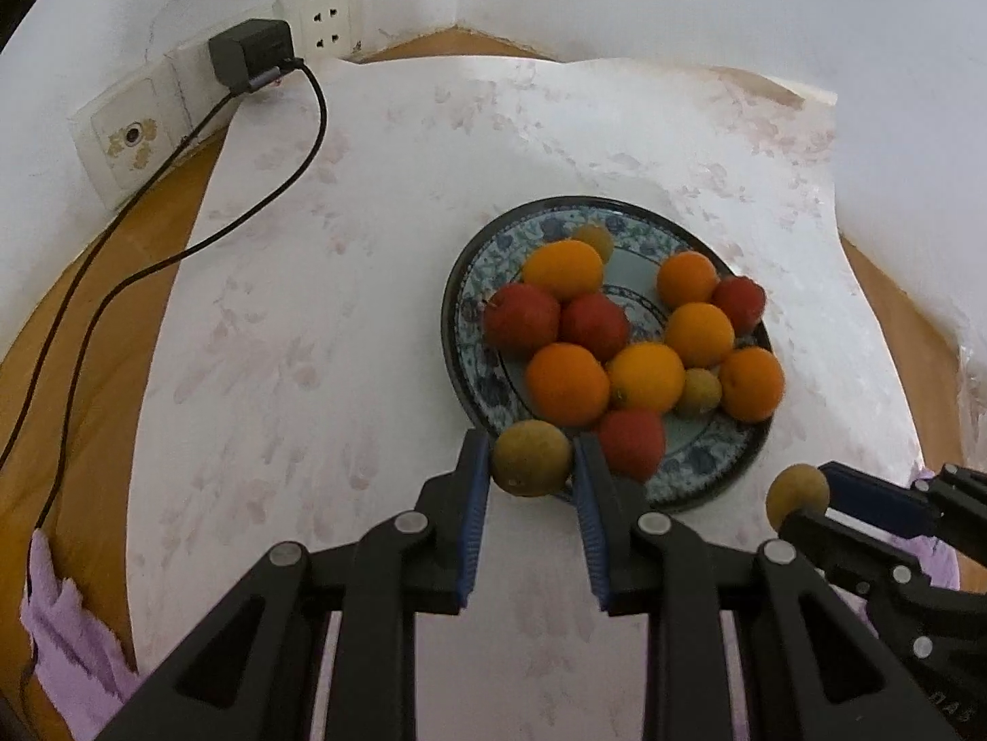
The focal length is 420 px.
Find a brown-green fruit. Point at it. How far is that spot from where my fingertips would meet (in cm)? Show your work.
Where the fingertips would meet: at (526, 444), depth ≈ 13.1 cm
Brown-green fruit: at (534, 456), depth ≈ 11.0 cm
Ahead = object depth - fingertip depth = 11.0 - 13.1 = -2.1 cm
Right of the fingertips ≈ 0.2 cm
Down from the fingertips ≈ -0.2 cm
Total distance = √(ahead² + right² + down²) = √((-2.1)² + 0.2² + (-0.2)²) = 2.1 cm
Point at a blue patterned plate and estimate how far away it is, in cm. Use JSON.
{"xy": [715, 447], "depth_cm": 18.1}
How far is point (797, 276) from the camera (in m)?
0.28
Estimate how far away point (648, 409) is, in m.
0.16
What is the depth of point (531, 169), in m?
0.27
